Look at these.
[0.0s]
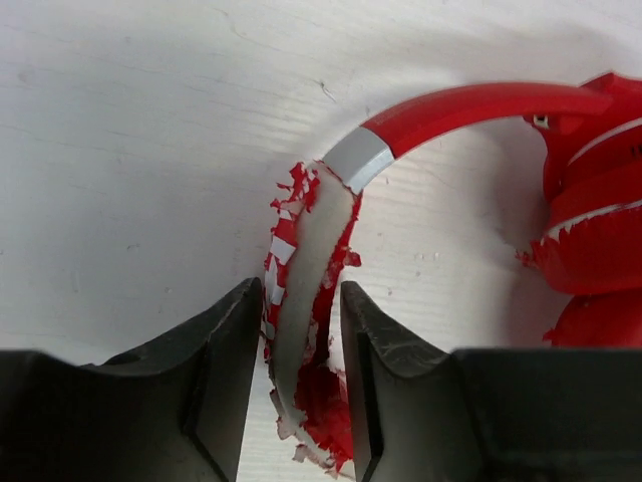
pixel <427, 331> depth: 0.171 meters
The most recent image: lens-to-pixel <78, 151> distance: 0.124 meters
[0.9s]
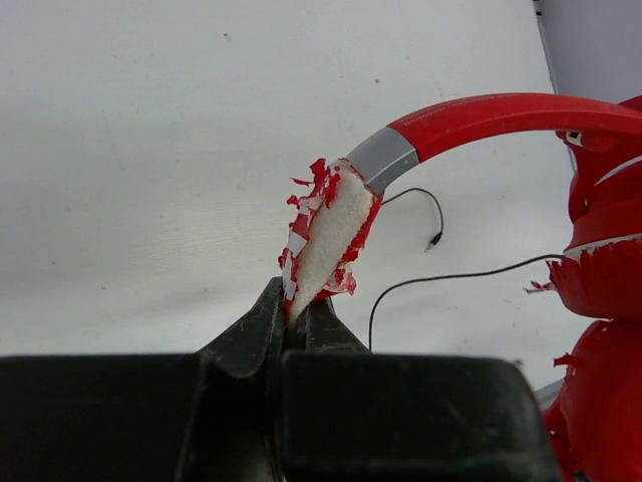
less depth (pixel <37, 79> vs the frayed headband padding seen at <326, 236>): The frayed headband padding seen at <326, 236>
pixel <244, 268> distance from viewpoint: 0.429 meters
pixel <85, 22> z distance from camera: 0.391 meters
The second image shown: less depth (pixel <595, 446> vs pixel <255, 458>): Pixel <255, 458>
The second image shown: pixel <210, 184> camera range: 0.425 meters
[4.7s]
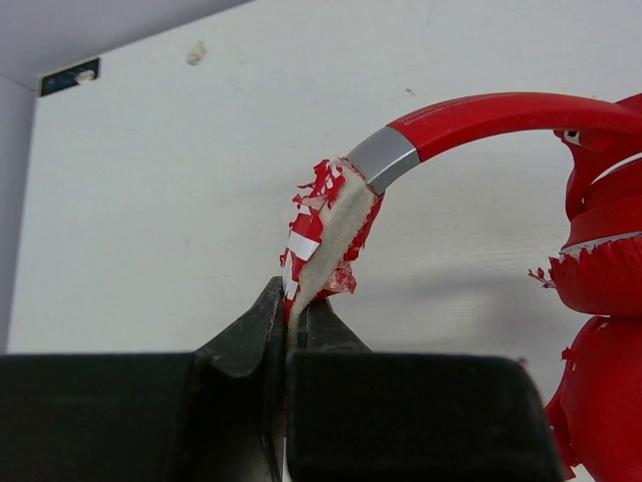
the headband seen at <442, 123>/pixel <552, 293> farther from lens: Pixel <552, 293>
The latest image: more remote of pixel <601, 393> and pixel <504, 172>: Pixel <504, 172>
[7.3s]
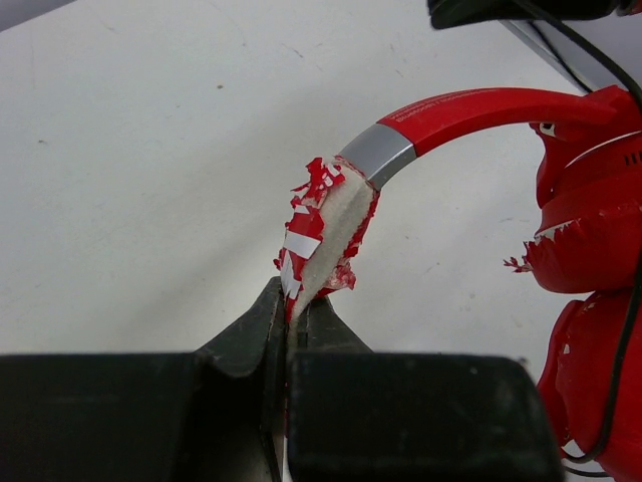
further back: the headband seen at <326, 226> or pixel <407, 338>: Pixel <407, 338>
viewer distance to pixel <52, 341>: 0.360 meters
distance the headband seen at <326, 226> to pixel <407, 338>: 0.320 meters
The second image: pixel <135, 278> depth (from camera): 0.383 meters
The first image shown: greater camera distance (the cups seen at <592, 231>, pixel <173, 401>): The cups seen at <592, 231>
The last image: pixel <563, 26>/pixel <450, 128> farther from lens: Pixel <563, 26>
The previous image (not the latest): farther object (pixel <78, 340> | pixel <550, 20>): Pixel <78, 340>
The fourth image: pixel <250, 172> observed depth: 0.436 meters
